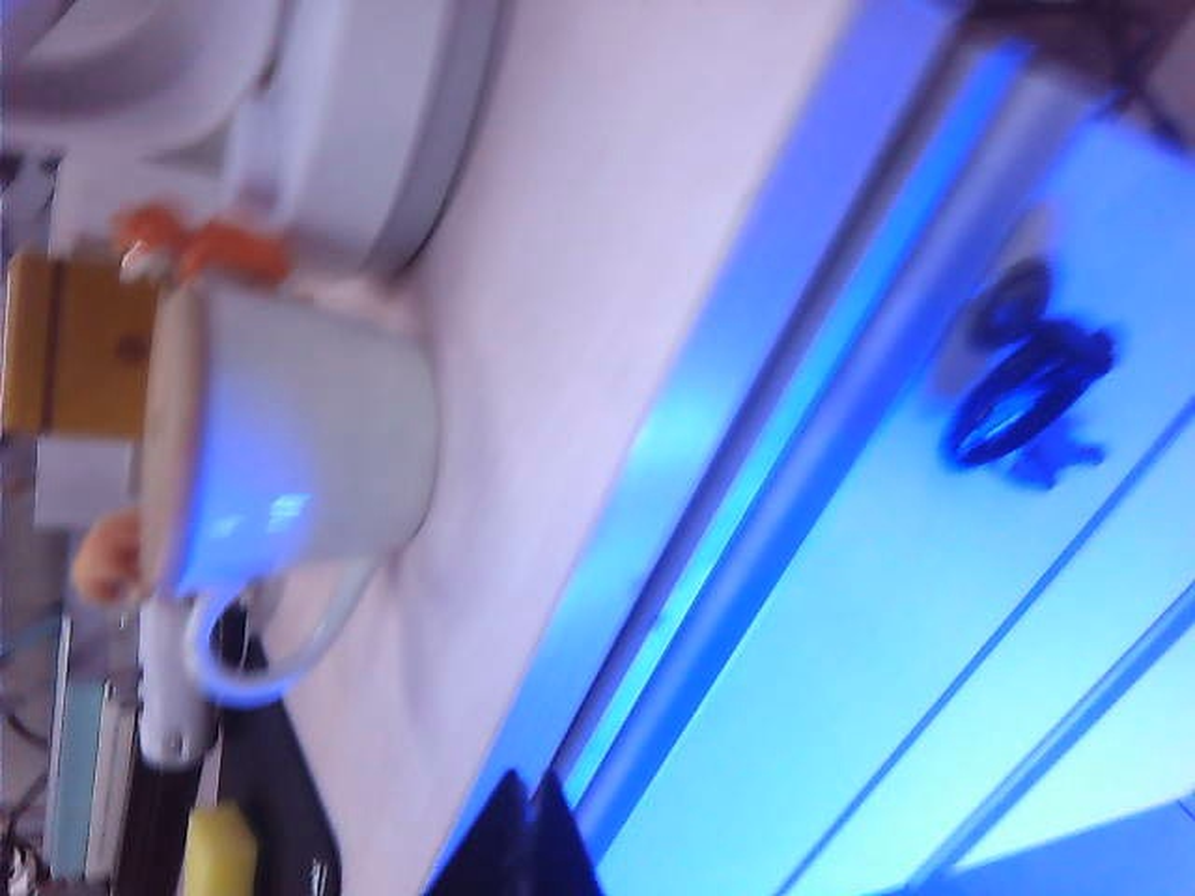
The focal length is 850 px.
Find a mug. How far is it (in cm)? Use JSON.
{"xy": [288, 452], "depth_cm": 24.9}
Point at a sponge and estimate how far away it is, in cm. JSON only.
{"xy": [221, 844], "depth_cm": 44.3}
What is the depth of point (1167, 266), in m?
0.20
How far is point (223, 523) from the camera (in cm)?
24.3
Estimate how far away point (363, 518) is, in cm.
27.4
